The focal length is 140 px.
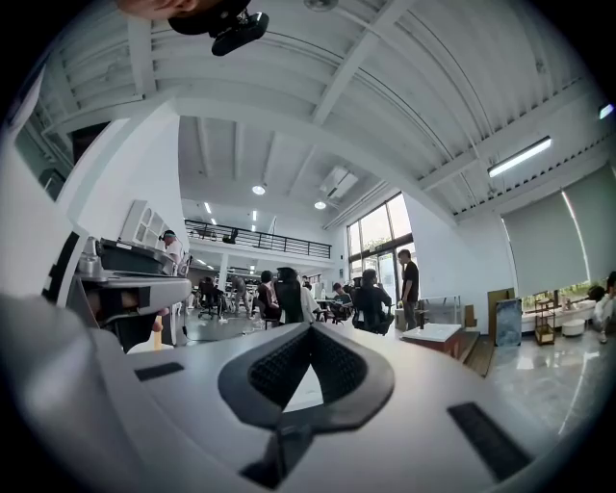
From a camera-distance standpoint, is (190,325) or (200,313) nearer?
(190,325)

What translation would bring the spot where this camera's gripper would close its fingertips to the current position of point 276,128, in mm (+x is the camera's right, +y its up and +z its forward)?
(-341, 1280, 1073)

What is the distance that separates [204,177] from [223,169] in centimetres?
113.3

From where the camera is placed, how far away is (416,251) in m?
3.698

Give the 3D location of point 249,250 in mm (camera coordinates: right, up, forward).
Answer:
(-2760, 3, 6196)

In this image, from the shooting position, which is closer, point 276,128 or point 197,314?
point 276,128

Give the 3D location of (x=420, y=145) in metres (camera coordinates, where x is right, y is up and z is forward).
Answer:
(1.431, 1.386, 1.392)

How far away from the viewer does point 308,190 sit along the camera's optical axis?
22.843ft

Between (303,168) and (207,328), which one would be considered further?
(303,168)

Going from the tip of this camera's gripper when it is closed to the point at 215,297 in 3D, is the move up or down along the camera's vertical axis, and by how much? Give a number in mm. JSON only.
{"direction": "down", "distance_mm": 1231}

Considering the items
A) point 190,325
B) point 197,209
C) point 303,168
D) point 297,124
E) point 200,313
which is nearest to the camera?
point 297,124

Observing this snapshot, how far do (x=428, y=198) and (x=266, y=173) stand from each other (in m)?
6.342

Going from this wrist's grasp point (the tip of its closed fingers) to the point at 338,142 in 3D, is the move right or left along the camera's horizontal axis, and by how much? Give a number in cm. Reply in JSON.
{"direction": "right", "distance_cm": 29.3}

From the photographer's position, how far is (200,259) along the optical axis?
20.610 feet

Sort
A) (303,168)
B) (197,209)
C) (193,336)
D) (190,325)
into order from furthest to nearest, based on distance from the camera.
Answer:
(197,209) → (303,168) → (190,325) → (193,336)

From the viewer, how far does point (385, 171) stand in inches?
64.30

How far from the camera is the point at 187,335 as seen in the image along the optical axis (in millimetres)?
1734

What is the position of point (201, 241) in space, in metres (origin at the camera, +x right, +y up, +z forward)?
(-4.809, 0.427, 5.464)

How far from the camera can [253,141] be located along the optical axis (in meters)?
4.604

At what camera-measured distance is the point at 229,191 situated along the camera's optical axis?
628.1cm

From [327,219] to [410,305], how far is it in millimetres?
6834

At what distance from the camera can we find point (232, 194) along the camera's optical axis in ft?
20.851

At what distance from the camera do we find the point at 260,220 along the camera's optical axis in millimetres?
7839

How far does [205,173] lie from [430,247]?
366.81 inches

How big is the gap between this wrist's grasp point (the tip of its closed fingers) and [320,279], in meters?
8.204

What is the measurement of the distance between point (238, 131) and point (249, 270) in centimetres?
605.2

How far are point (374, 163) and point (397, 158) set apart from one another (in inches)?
18.68
